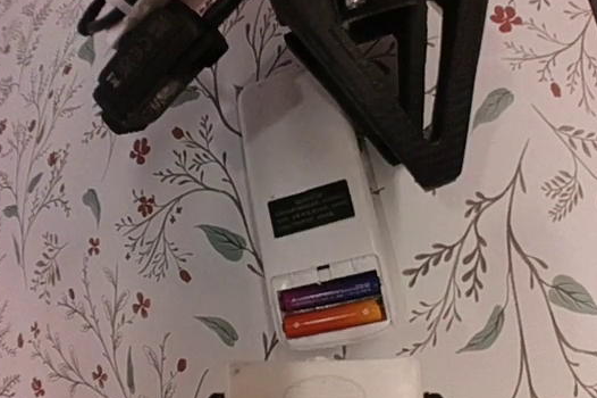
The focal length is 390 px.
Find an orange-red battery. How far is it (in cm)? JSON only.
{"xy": [362, 313], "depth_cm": 15.8}
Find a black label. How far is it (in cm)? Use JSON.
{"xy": [324, 205], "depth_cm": 16.8}
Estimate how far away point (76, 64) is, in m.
0.252
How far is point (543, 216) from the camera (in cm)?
16.2
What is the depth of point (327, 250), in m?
0.165
